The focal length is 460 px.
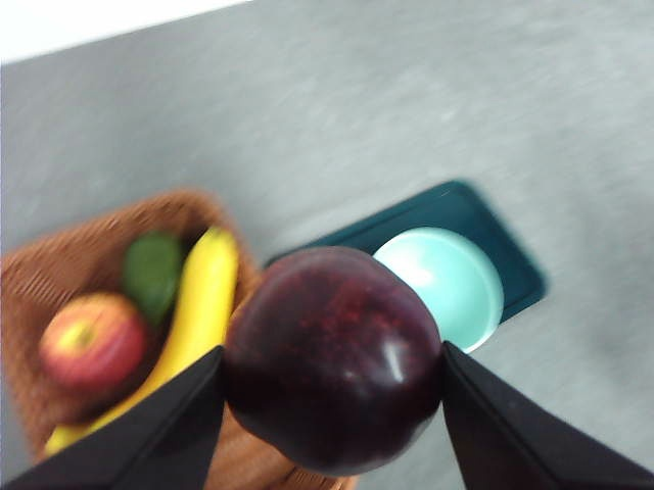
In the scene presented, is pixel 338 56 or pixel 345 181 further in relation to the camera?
pixel 338 56

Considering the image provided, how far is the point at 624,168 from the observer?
23.16 inches

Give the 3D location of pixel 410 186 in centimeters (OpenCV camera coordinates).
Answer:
(8.7, -6.9, 53.5)

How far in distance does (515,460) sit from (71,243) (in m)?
0.40

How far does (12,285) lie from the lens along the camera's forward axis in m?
0.38

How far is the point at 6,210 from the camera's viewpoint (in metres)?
0.46

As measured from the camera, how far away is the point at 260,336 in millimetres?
109

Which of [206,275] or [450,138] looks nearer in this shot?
[206,275]

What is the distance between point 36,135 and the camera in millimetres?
499

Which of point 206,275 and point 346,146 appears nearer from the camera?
point 206,275

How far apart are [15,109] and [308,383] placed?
0.56 metres

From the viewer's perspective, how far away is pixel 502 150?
57.5 cm

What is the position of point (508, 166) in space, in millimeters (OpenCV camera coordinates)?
(211, -96, 566)

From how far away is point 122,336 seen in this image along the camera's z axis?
0.35 metres

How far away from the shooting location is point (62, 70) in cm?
54.1

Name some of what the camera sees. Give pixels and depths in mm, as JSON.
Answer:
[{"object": "green fruit", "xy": [154, 274], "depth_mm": 384}, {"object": "wicker basket", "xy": [61, 265], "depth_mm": 391}, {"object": "dark maroon plum", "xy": [332, 361], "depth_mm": 102}]

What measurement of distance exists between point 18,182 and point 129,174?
10.5cm

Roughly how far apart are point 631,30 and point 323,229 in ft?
1.99
